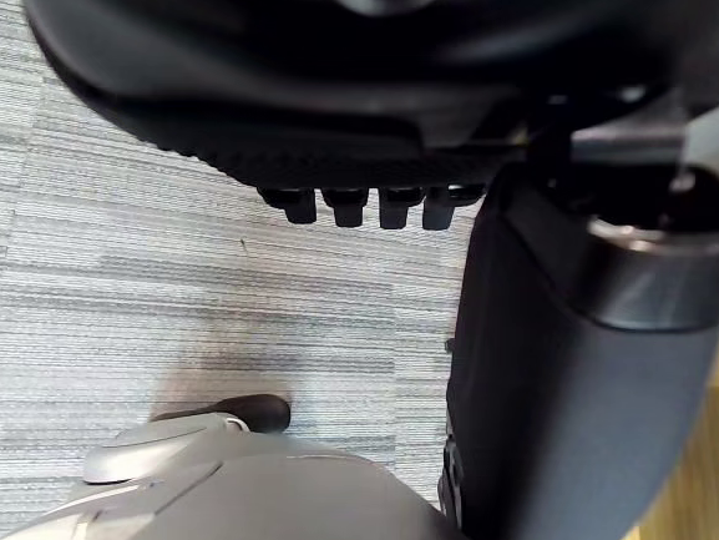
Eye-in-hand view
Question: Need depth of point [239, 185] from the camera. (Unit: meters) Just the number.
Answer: 0.601

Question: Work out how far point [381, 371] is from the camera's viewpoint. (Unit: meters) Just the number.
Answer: 0.604

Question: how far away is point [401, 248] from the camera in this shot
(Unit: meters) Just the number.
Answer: 0.660

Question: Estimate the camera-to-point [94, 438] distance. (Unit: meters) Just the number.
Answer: 0.479

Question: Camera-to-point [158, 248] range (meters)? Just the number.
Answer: 0.548

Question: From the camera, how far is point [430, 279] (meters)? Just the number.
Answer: 0.664

